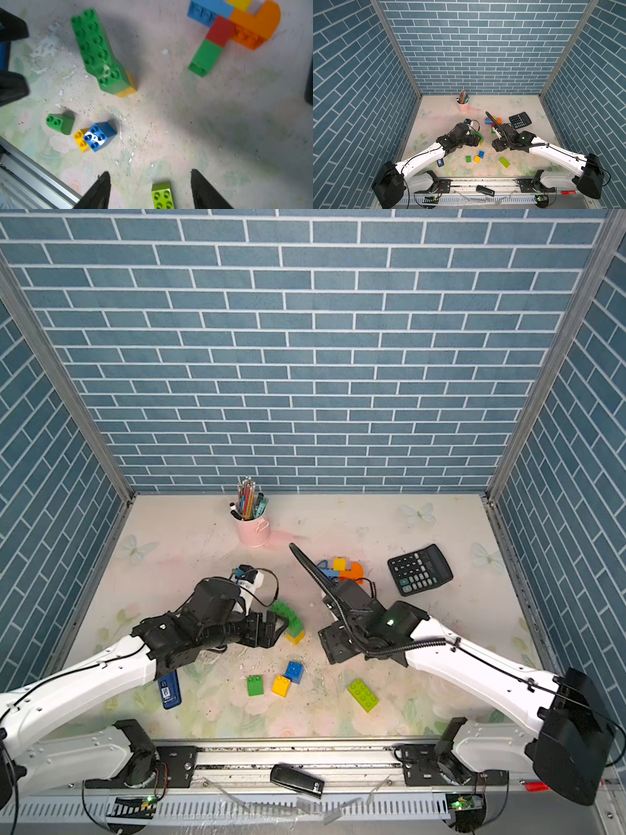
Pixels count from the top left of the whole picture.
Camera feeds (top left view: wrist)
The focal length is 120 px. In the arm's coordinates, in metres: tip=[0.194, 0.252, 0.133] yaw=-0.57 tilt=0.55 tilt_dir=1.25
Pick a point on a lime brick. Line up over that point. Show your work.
Lime brick: pixel (162, 196)
Spot straight below the gripper: (158, 143)
Gap right in the image ≈ 0.009 m
Gap up in the image ≈ -0.073 m
Image right, in the arm's axes = (cos(yaw), sin(yaw)) = (cos(-0.57), sin(-0.57)) = (0.842, -0.540)
Image up, in the arm's axes = (-sin(yaw), cos(yaw)) = (0.540, 0.842)
Move = gap right × image right + gap up × image up = 0.009 × (0.842, -0.540) + (-0.073) × (0.540, 0.842) = (-0.032, -0.066) m
New position = tip + move = (0.194, 0.252) + (-0.032, -0.066) = (0.162, 0.186) m
Distance to move = √((-0.032)² + (-0.066)²) = 0.073 m
Already lined up (within 0.02 m)? 0.073 ≥ 0.02, so no
